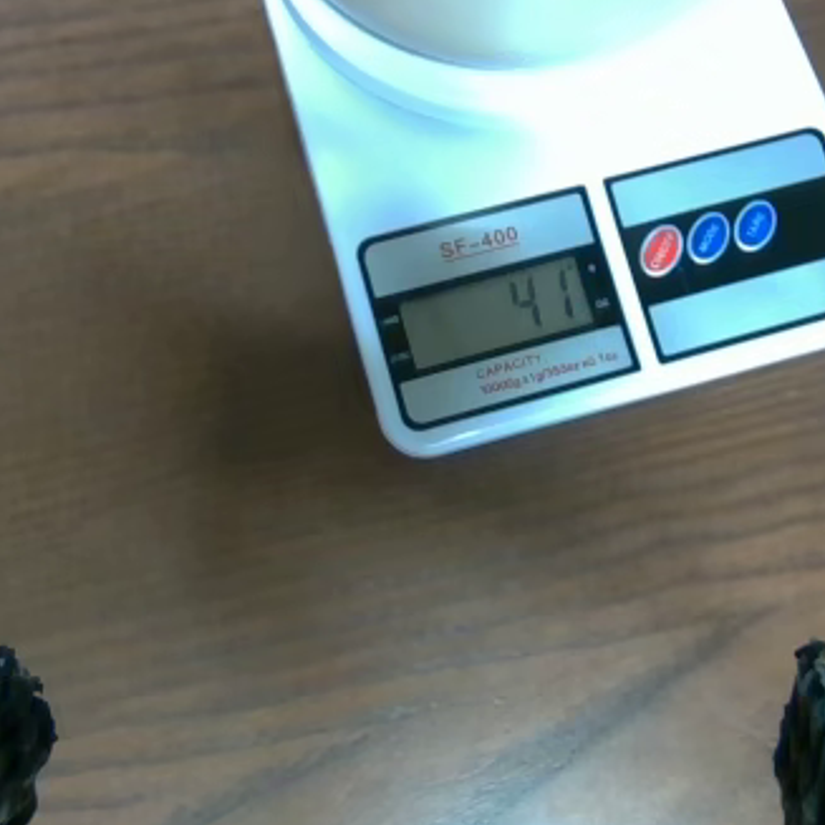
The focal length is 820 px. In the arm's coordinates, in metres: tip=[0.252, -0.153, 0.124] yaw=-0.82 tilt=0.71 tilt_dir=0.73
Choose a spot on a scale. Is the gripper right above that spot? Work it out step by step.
Scale: at (601, 233)
Going straight down, the gripper lands at: (403, 671)
Gap right in the picture ≈ 0.053 m
Gap up in the picture ≈ 0.120 m
Picture right, in the arm's axes = (cos(yaw), sin(yaw)) = (cos(-0.82), sin(-0.82)) = (0.682, -0.731)
Picture up, in the arm's axes = (-sin(yaw), cos(yaw)) = (0.731, 0.682)
Move = gap right × picture right + gap up × picture up = 0.053 × (0.682, -0.731) + 0.120 × (0.731, 0.682) = (0.124, 0.043) m
Target = tip + move = (0.252, -0.153) + (0.124, 0.043) = (0.376, -0.110) m
Distance to move = √(0.124² + 0.043²) = 0.131 m
Lined up (within 0.02 m)? 0.131 ≥ 0.02, so no
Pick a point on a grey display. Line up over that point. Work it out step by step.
Grey display: at (523, 306)
Going straight down, the gripper lands at: (403, 671)
Gap right in the picture ≈ 0.031 m
Gap up in the picture ≈ 0.098 m
Picture right, in the arm's axes = (cos(yaw), sin(yaw)) = (cos(-0.82), sin(-0.82)) = (0.682, -0.731)
Picture up, in the arm's axes = (-sin(yaw), cos(yaw)) = (0.731, 0.682)
Move = gap right × picture right + gap up × picture up = 0.031 × (0.682, -0.731) + 0.098 × (0.731, 0.682) = (0.093, 0.044) m
Target = tip + move = (0.252, -0.153) + (0.093, 0.044) = (0.345, -0.109) m
Distance to move = √(0.093² + 0.044²) = 0.103 m
Already lined up (within 0.02 m)? 0.103 ≥ 0.02, so no
